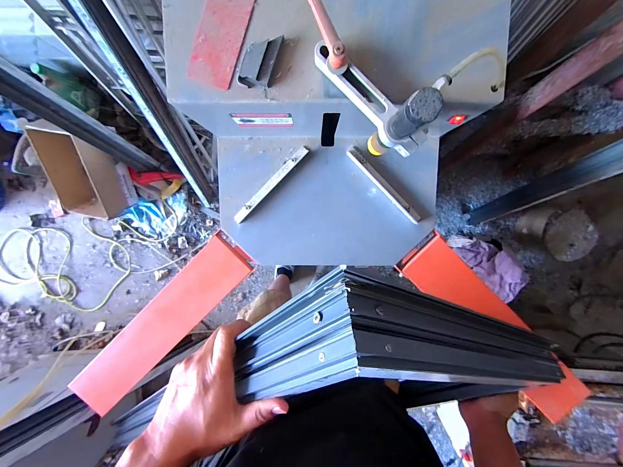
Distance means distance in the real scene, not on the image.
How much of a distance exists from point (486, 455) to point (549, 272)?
4.379 ft

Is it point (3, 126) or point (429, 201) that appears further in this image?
point (3, 126)

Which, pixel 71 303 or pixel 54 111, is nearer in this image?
pixel 54 111

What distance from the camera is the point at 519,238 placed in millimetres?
1374

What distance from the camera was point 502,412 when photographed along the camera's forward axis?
522 millimetres

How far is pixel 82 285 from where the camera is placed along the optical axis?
1.411 metres

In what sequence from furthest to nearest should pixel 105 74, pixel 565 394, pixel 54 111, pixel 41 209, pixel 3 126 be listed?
1. pixel 41 209
2. pixel 3 126
3. pixel 105 74
4. pixel 54 111
5. pixel 565 394

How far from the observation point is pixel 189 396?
0.995 ft

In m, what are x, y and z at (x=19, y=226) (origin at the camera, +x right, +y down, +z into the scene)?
(-1.525, -0.038, 1.381)

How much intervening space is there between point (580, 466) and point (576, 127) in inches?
44.69

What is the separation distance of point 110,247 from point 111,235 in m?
0.065

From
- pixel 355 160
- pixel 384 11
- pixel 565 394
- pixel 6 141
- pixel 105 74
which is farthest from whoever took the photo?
pixel 6 141

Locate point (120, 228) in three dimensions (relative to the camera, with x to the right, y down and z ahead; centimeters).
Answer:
(-101.9, -2.6, 141.1)

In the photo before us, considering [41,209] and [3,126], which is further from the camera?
[41,209]

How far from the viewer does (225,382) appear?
0.304 metres

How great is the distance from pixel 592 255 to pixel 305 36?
1924mm

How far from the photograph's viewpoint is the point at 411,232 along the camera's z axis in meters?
0.607

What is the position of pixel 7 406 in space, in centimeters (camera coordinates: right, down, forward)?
(-127.0, 72.0, 110.2)

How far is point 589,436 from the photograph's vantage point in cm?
88.9

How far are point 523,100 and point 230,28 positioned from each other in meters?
0.731

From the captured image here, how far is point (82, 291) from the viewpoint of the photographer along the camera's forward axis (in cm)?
141.0

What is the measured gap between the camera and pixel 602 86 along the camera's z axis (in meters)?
0.829

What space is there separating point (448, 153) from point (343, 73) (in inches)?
34.83
